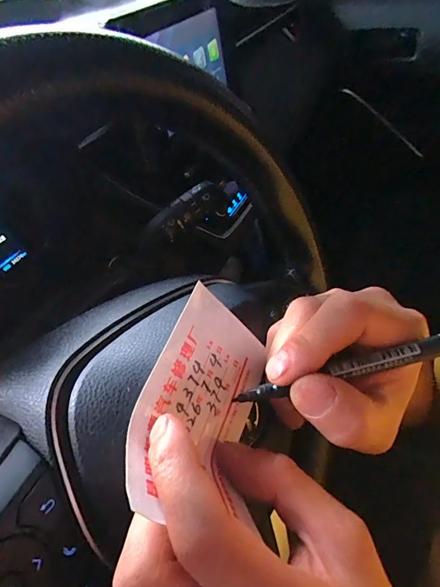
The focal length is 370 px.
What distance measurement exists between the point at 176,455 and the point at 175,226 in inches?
9.01

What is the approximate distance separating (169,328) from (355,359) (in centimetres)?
8.9

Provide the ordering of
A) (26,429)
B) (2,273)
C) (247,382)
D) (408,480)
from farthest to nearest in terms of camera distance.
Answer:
(408,480)
(2,273)
(247,382)
(26,429)

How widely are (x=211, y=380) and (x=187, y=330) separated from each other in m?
0.03

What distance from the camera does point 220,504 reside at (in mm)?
118

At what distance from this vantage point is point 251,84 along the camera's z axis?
83.9 cm

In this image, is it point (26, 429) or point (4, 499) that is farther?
point (26, 429)

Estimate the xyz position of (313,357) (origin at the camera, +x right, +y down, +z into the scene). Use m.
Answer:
(0.040, 0.028, 0.159)

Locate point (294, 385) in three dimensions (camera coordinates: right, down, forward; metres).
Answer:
(0.032, 0.040, 0.159)

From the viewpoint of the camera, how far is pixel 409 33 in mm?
842

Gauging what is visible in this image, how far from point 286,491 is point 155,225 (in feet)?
0.77

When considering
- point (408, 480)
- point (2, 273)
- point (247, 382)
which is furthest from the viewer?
point (408, 480)

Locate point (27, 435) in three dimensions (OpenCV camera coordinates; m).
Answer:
(-0.080, 0.059, 0.154)

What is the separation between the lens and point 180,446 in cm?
13.0

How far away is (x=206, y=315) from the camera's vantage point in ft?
0.59

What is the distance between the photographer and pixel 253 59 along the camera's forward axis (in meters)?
0.77

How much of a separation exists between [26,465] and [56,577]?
0.134ft

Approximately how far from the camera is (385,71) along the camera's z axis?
1.00 m

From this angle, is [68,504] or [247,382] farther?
[247,382]

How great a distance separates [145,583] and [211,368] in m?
0.09

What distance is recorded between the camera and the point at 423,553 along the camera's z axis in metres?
0.38

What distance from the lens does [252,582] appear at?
0.356 feet

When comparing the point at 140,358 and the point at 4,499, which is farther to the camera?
the point at 140,358
